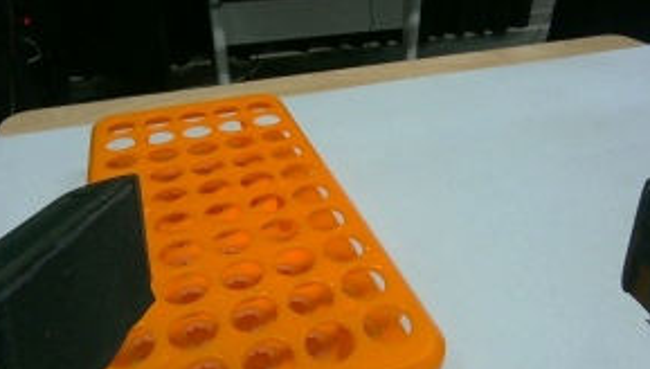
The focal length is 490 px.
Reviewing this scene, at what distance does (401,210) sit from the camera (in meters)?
0.322

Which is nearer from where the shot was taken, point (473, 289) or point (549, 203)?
point (473, 289)

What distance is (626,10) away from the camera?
1269 millimetres

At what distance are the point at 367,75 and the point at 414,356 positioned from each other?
0.441m

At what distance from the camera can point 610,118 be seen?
432mm

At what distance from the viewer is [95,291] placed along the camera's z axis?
0.075 metres

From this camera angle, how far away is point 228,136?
30.8 cm

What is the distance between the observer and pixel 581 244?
29.2cm

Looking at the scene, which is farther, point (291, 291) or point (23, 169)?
point (23, 169)

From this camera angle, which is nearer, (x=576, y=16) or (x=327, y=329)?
(x=327, y=329)

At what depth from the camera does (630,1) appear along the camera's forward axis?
124.9 cm

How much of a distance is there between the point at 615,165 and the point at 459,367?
0.776ft

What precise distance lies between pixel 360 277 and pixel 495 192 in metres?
0.171

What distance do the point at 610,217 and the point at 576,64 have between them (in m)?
0.301

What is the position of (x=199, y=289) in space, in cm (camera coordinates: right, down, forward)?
(-5.2, 4.3, 20.6)

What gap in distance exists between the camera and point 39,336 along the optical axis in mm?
63

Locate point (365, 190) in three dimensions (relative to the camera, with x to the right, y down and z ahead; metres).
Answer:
(0.029, 0.004, 0.341)

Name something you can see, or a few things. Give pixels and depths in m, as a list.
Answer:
- orange rack [246, 253]: 0.219 m
